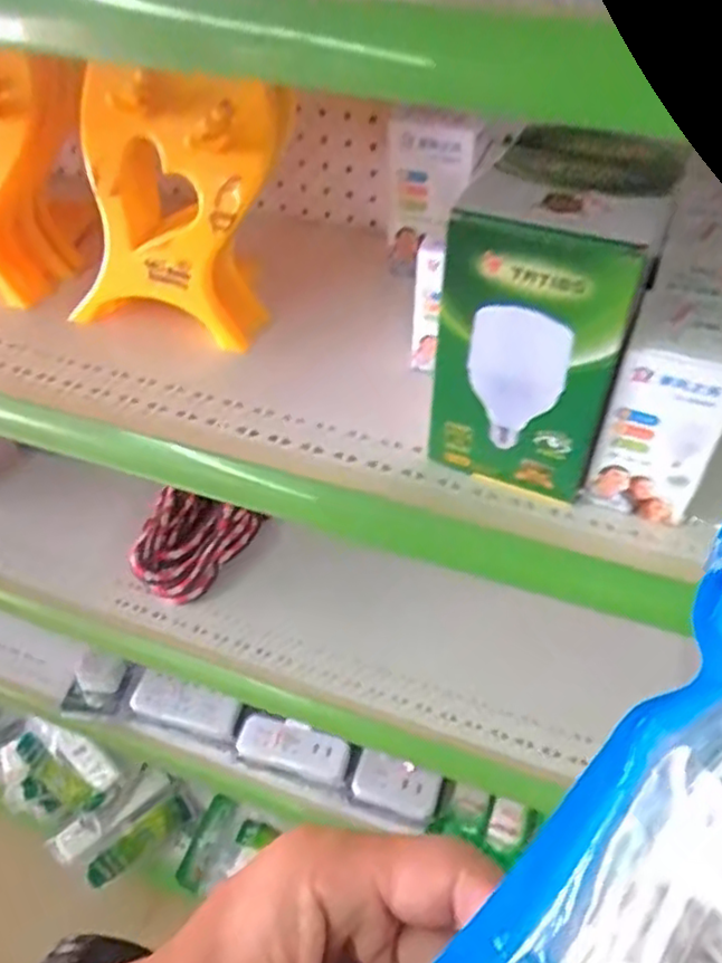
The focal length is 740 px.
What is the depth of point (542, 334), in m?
0.397
